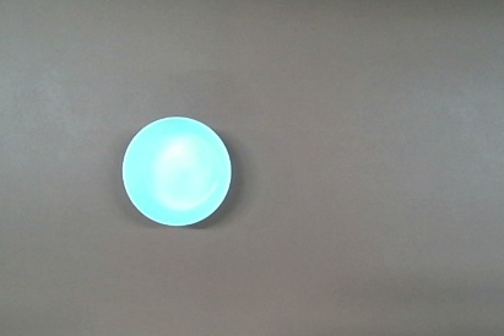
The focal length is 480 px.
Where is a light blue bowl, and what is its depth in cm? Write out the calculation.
Position in the image: (175, 161)
Opposite edges: (123, 171), (231, 171)
Size in the image = 231 − 123 = 108 px
Physical size ≈ 12.1 cm
Distance = focal length × physical size / size in the image = 480 × 12.1 / 108 = 53.8 cm
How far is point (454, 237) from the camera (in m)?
0.56
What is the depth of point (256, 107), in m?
0.56
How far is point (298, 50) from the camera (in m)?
0.55
